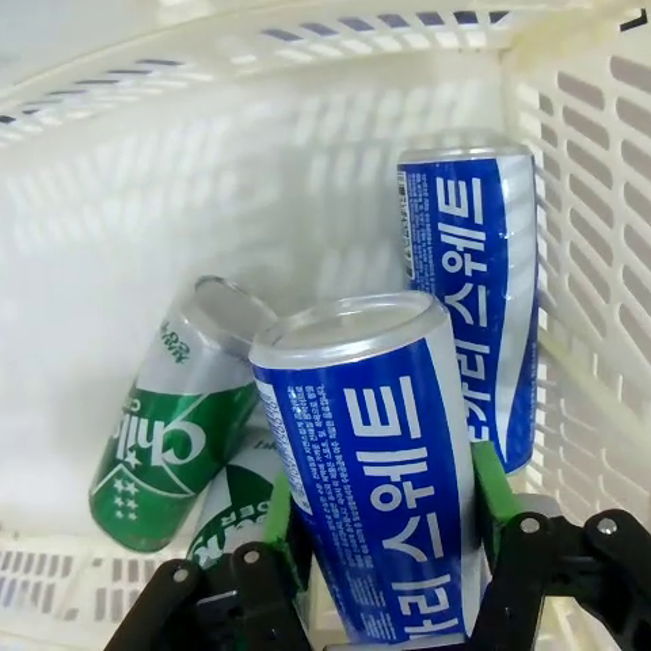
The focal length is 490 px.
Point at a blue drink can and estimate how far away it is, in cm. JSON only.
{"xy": [368, 449], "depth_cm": 11.3}
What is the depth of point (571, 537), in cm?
9.9
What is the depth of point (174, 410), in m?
0.18
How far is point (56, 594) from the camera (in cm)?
21.3
